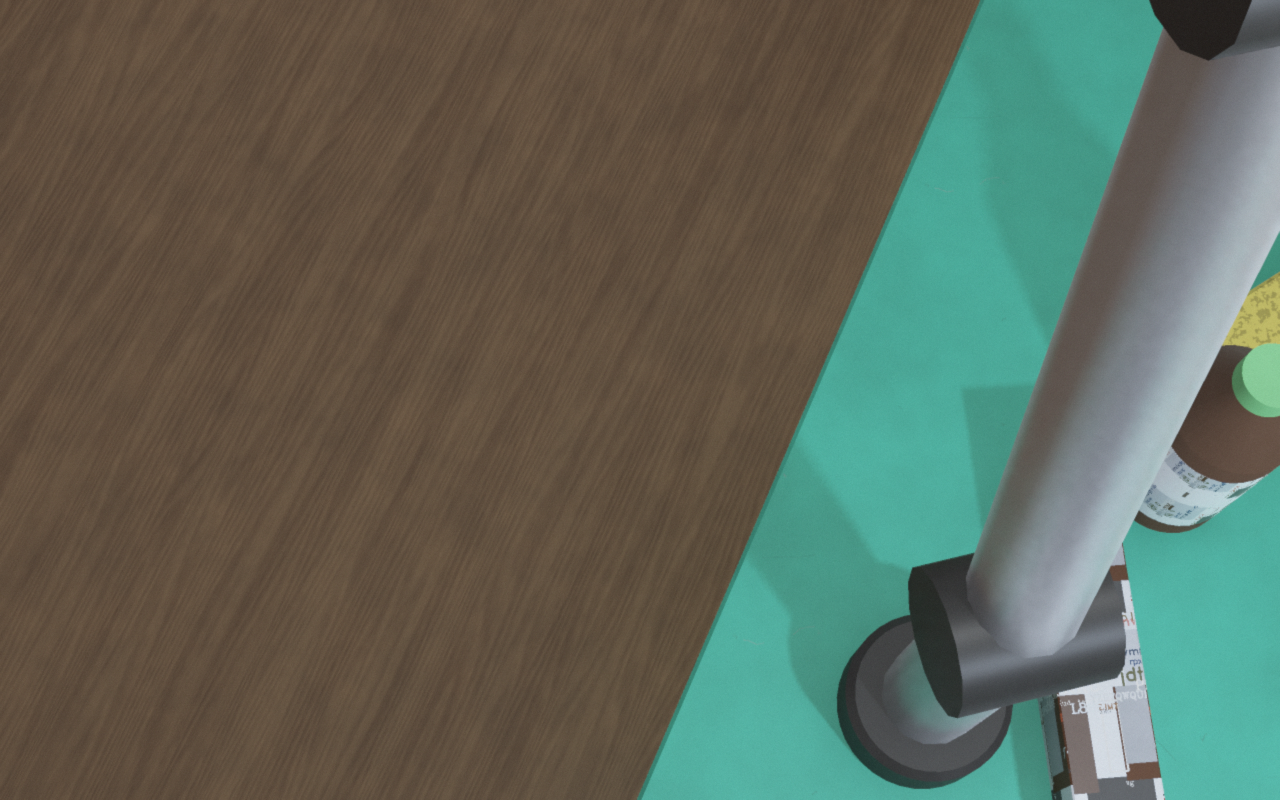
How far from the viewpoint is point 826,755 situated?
0.949 m

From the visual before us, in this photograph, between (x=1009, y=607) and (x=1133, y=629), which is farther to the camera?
(x=1133, y=629)

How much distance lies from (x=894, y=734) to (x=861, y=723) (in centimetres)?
1.6

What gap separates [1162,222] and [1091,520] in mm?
161

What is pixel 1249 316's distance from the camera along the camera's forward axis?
100.7cm

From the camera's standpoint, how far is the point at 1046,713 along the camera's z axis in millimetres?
948

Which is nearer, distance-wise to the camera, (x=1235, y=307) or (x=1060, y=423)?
(x=1235, y=307)

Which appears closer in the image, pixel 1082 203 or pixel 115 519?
pixel 1082 203

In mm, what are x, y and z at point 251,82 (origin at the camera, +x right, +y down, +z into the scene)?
(-393, -321, 1988)

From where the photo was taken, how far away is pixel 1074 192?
1.052m

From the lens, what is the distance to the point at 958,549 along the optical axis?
3.232 ft

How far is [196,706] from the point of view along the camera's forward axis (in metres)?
1.787

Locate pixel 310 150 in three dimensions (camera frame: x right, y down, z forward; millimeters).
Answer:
(-330, -250, 1968)

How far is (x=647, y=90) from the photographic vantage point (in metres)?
2.011

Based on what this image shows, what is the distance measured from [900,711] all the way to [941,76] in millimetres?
1251

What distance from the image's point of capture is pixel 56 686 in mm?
1786

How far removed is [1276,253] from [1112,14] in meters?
0.161

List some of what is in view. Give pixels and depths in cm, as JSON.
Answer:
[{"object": "bottle", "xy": [1219, 441], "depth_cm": 88.5}]
